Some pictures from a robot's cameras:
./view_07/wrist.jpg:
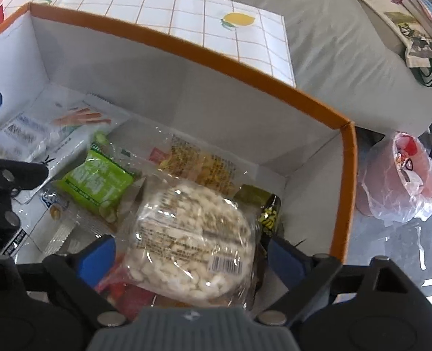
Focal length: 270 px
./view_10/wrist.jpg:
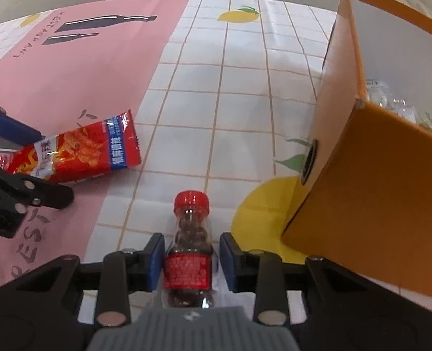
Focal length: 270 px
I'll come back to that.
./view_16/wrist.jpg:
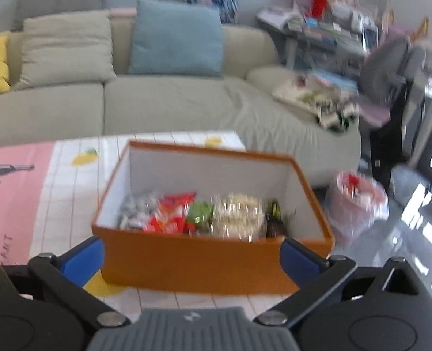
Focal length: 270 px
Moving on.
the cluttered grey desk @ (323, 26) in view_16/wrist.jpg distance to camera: 1149 mm.
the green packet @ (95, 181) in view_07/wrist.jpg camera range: 189 mm.
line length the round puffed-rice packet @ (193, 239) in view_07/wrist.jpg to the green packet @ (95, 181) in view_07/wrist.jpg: 101 mm.
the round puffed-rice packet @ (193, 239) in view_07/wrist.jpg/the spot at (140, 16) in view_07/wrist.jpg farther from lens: The spot at (140, 16) in view_07/wrist.jpg.
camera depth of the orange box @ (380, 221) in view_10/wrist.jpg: 110 mm.
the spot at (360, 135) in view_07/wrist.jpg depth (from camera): 792 mm.
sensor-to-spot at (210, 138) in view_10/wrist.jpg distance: 217 mm.
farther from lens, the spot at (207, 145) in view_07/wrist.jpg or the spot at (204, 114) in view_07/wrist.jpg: The spot at (207, 145) in view_07/wrist.jpg.
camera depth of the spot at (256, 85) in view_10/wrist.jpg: 258 mm.
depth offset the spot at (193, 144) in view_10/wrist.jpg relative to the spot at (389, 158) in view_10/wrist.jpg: 129 mm.
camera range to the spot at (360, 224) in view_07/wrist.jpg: 818 mm.
